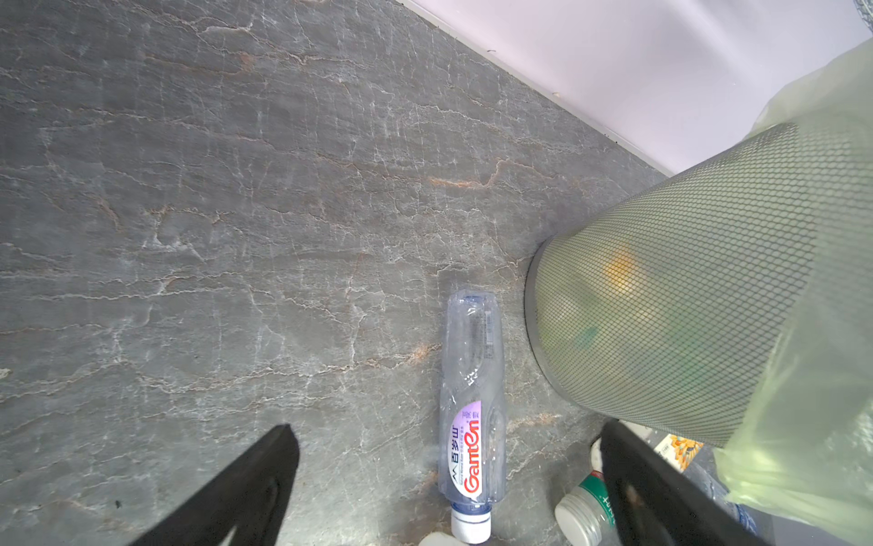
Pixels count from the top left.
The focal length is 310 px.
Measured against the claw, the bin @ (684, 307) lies right.
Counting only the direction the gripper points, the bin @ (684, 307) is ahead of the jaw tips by 115mm.
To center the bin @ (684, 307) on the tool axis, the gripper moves 170mm right and 30mm down.
